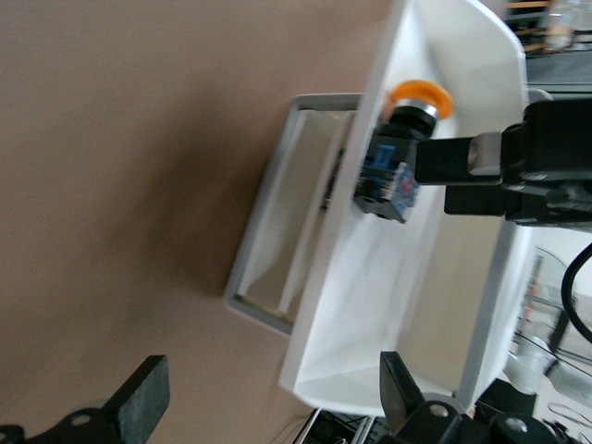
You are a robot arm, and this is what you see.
Depth to the button located at x=402, y=153, please.
[A] 150 millimetres [B] 503 millimetres [C] 274 millimetres
[C]
between the spot at pixel x=419, y=239 and the spot at pixel x=483, y=18 which is further from camera
[A] the spot at pixel x=419, y=239 [B] the spot at pixel x=483, y=18
[A]
How far is the button located at x=402, y=153 to the spot at pixel x=429, y=346?
[A] 86 millimetres [B] 379 millimetres [C] 180 millimetres
[C]
I'd like the distance from the camera to the spot at pixel x=166, y=245.
[A] 367 millimetres [B] 239 millimetres
[A]
